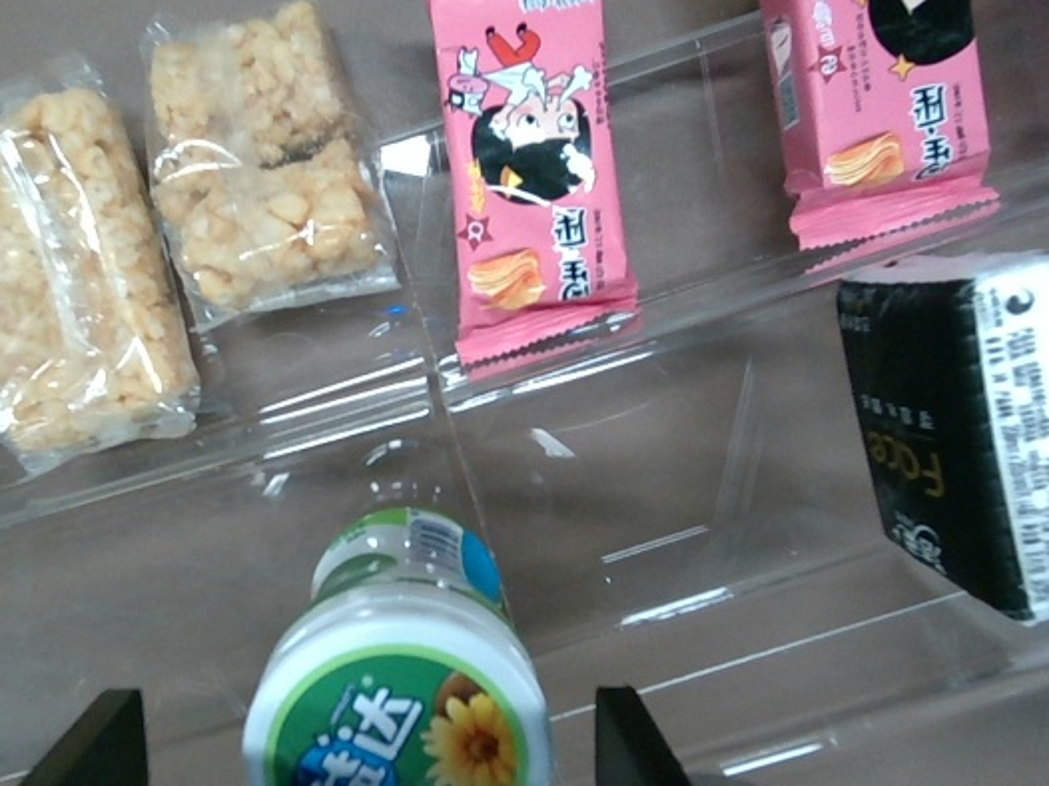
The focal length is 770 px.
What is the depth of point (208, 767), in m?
0.313
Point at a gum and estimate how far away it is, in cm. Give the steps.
Location: (397, 759)
Opposite edges: (248, 768), (528, 658)
Size in pixels = √((528 - 248)² + (768 - 658)²) = 301 px
Actual size ≈ 5.2 cm
Distance from the camera = focal length · actual size / size in pixels = 770 · 5.2 / 301 = 13.3 cm
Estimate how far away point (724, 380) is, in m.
0.290
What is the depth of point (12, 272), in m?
0.246
